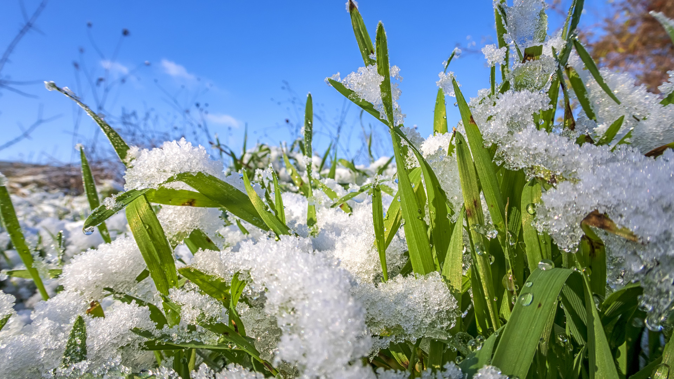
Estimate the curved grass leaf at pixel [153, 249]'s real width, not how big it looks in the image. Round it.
Maybe 1 centimeter.
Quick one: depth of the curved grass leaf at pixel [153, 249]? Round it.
It's about 15 centimeters away.
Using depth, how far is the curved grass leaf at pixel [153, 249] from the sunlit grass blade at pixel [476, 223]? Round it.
Roughly 11 centimeters.
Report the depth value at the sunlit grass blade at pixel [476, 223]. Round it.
Maybe 13 centimeters.
